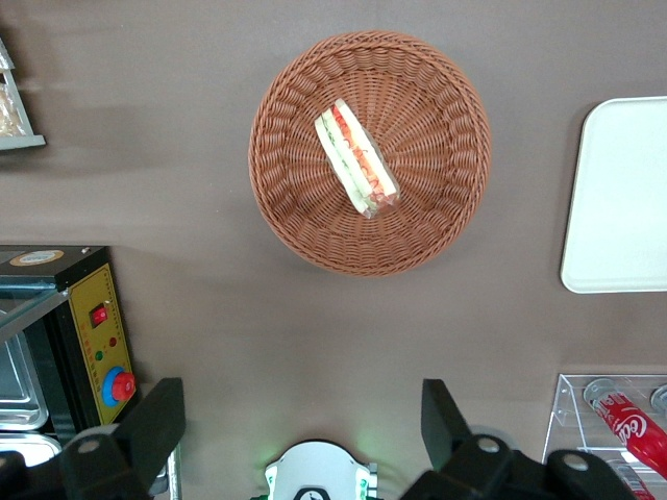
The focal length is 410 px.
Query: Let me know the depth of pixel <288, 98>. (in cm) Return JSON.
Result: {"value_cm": 48.3}
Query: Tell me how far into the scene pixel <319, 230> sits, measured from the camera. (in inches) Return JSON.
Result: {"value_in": 22.0}
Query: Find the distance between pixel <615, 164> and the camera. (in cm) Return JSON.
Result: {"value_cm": 53.0}
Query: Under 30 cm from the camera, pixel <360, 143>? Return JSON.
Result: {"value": false}
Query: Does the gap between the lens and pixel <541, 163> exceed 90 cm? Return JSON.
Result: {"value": false}
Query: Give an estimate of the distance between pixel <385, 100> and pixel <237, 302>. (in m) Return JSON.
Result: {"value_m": 0.364}
